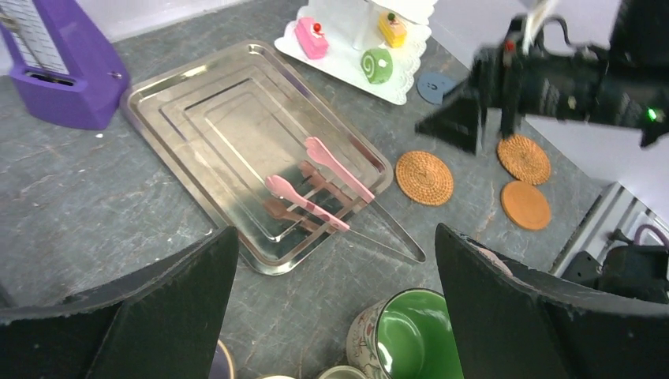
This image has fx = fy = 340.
Q: Give me the range from the camera to the big green mug located at (410, 339). Answer in cm. No need to be exact. Write numbers in words.
A: forty-one centimetres
Q: Report the point-to-point distance between pixel (236, 328) and the big green mug located at (410, 339). Answer in cm. No need to be exact. Write numbers in words.
A: twenty-one centimetres
Q: How far does the camera sit from pixel (236, 328) in cm? No need to be exact. Write numbers in words.
A: thirty-nine centimetres
Q: Pixel (401, 109) is how far from the camera in cm? No need to be exact. Write numbers in words.
A: sixty-one centimetres
Q: What's the range from the camera to pixel (247, 69) in cm? No need to be exact. Write numbers in words.
A: fifty-six centimetres
